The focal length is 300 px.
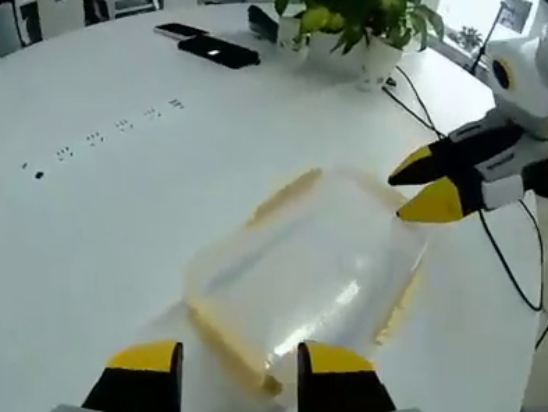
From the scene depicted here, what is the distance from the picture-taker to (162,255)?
0.23 meters

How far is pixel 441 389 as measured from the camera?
0.642 ft

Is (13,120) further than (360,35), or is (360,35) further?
(360,35)

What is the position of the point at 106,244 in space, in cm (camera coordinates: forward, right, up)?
(21.9, -14.1, -3.3)

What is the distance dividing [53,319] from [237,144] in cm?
26.8

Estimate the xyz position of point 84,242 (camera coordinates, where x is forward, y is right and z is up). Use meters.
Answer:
(0.213, -0.162, -0.032)

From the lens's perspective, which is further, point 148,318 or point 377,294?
point 377,294

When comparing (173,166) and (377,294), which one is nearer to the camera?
(377,294)

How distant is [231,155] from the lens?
326 mm

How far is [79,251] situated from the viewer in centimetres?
20.7

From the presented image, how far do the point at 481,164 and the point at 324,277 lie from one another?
156 millimetres

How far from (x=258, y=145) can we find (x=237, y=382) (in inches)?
10.20

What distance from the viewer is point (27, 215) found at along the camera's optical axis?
8.32 inches

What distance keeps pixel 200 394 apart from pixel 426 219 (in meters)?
0.19

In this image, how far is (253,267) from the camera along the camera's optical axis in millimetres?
232

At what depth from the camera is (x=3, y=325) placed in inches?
5.63

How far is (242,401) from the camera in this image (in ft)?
0.55

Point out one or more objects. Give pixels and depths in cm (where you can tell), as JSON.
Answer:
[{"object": "round white table", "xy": [10, 252], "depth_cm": 18.3}, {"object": "clear plastic food container", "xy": [305, 272]}]
